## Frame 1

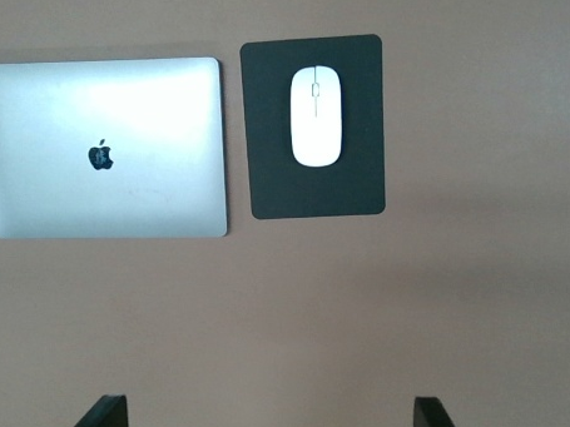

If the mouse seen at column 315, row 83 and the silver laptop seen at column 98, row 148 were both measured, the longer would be the silver laptop.
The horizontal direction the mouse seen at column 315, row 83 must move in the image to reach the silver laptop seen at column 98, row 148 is left.
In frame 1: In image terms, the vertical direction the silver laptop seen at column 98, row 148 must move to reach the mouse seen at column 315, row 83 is up.
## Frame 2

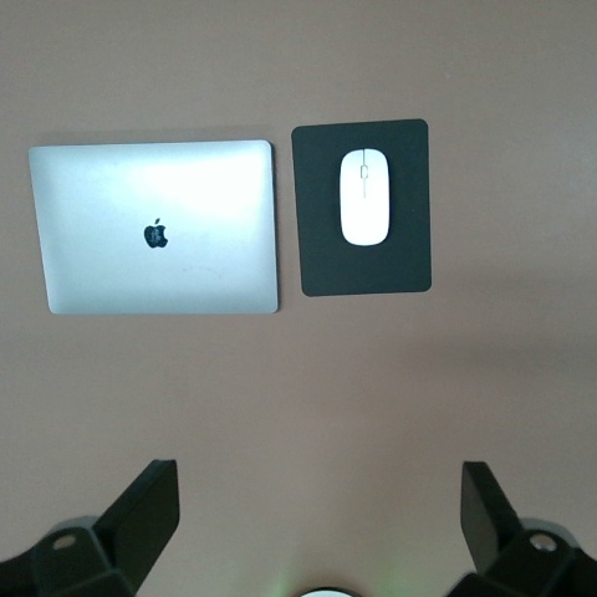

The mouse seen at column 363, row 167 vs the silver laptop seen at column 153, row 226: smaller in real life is the mouse.
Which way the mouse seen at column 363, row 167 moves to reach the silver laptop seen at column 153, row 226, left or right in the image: left.
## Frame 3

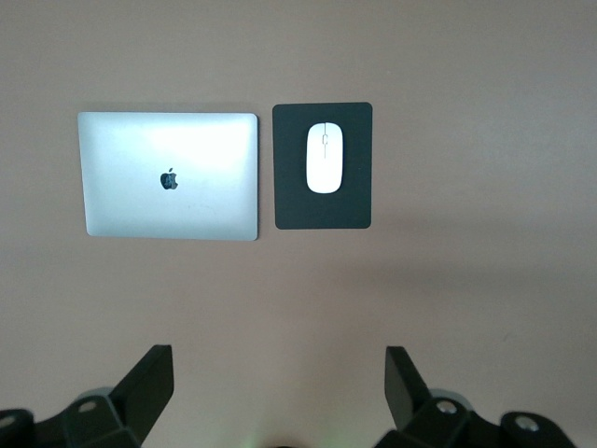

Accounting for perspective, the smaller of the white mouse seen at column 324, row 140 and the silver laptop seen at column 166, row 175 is the white mouse.
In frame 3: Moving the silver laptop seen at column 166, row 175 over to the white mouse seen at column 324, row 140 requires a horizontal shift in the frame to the right.
